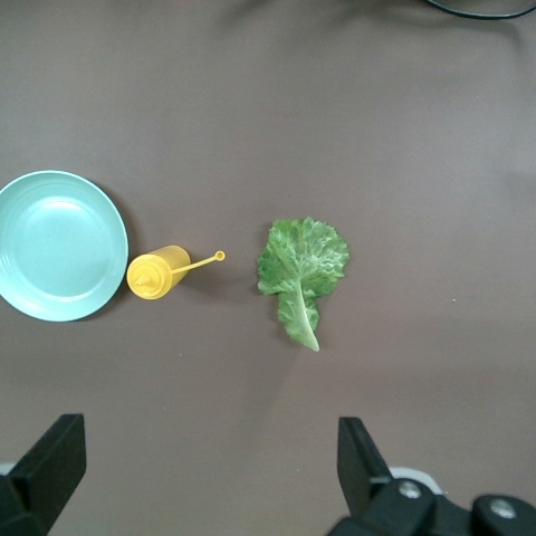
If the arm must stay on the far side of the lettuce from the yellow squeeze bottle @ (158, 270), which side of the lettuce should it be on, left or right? right
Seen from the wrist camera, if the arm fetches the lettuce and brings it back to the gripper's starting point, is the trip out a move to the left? no
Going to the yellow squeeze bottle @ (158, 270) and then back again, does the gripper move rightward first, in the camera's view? no
